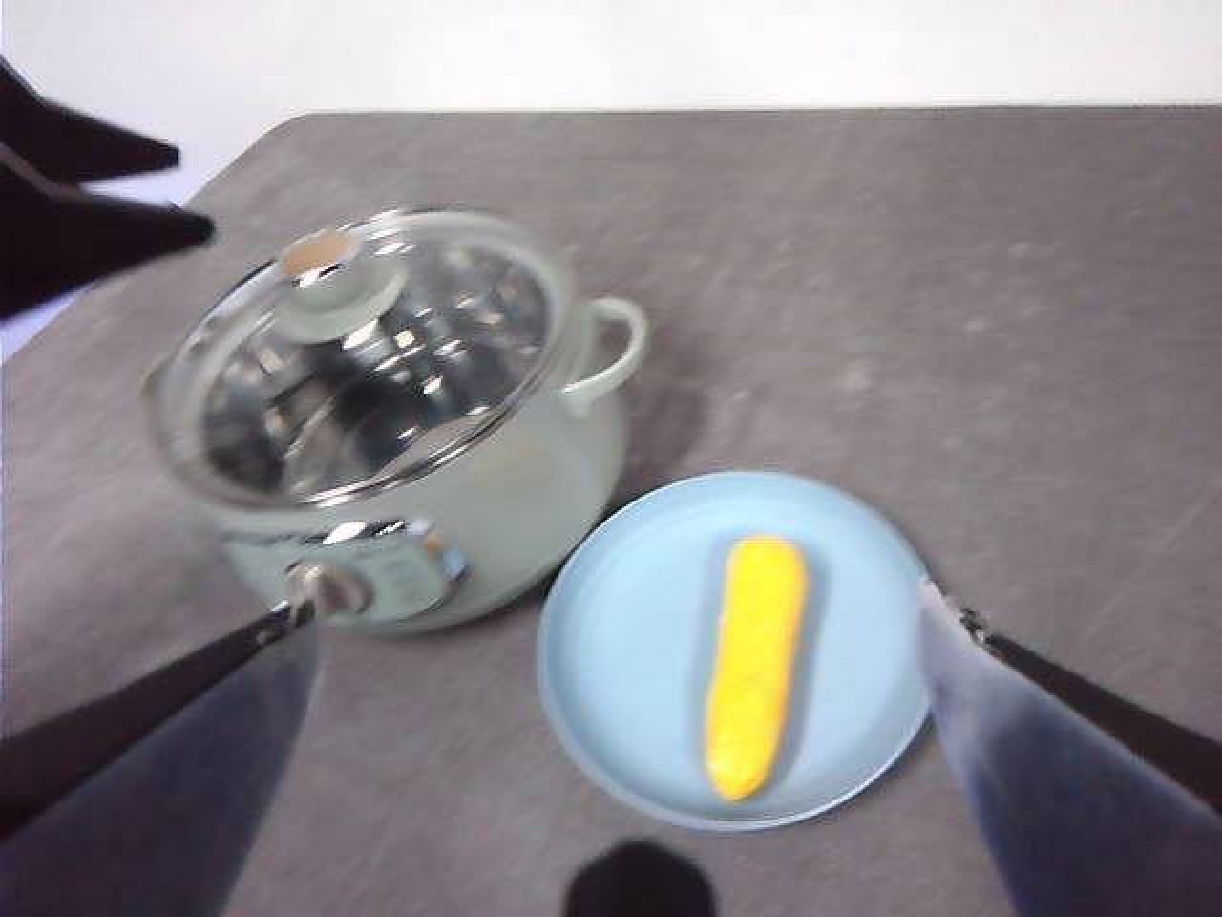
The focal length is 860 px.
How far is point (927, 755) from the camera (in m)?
0.394
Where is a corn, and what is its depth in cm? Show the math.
Pixel: (755, 660)
Edge pixels: (734, 798), (772, 535)
Size in pixels = sqrt((772 - 734)**2 + (798 - 535)**2) = 266 px
Actual size ~ 12.9 cm
Depth = focal length * actual size / size in pixels = 860 * 12.9 / 266 = 41.7 cm
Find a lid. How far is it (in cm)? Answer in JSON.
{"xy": [373, 352], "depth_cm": 56.2}
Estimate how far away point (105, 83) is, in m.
1.105
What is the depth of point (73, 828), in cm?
7.8
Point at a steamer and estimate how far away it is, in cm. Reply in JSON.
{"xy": [499, 480], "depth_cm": 42.1}
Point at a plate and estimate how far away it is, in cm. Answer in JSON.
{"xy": [611, 669], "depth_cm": 45.3}
